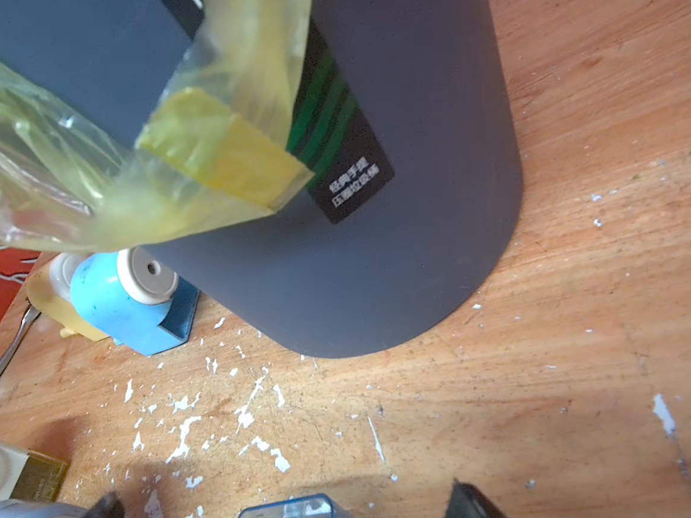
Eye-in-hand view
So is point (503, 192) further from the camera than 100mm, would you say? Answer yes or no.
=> Yes.
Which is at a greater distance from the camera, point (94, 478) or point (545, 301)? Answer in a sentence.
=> Between point (545, 301) and point (94, 478), the one that lies farther from the camera is point (94, 478).
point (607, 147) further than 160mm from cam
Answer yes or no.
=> Yes.
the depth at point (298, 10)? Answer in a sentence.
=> The z-distance from the camera to point (298, 10) is 93mm.
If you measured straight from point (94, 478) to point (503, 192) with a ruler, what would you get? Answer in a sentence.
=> Measured point to point, point (94, 478) and point (503, 192) are 331mm apart.
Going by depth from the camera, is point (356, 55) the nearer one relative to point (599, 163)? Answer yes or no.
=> Yes.
